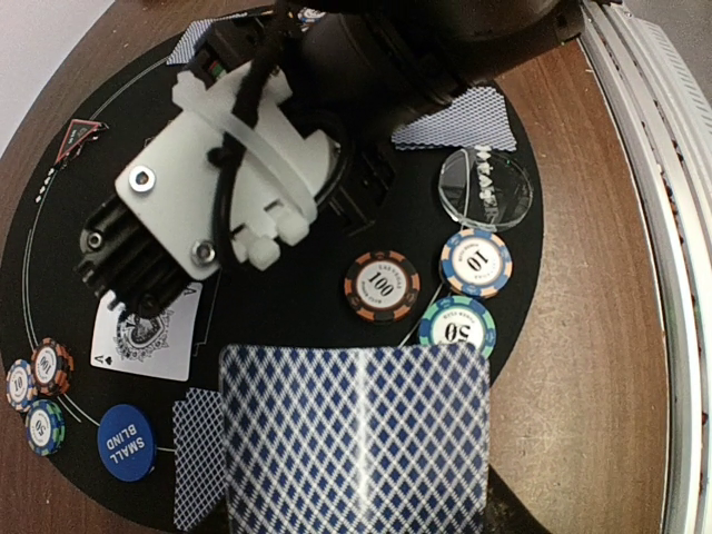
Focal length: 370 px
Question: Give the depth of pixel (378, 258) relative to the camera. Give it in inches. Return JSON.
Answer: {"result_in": 8.0}

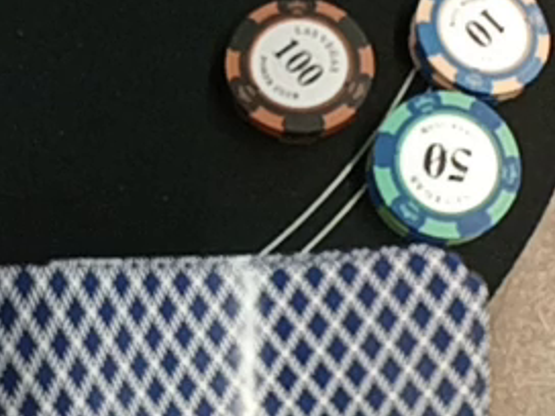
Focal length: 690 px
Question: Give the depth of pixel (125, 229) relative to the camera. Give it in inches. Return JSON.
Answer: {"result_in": 7.1}

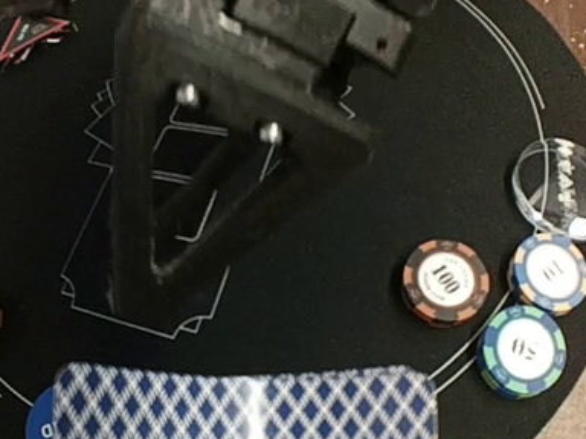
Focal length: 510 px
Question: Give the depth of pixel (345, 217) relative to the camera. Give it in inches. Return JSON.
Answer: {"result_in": 10.0}

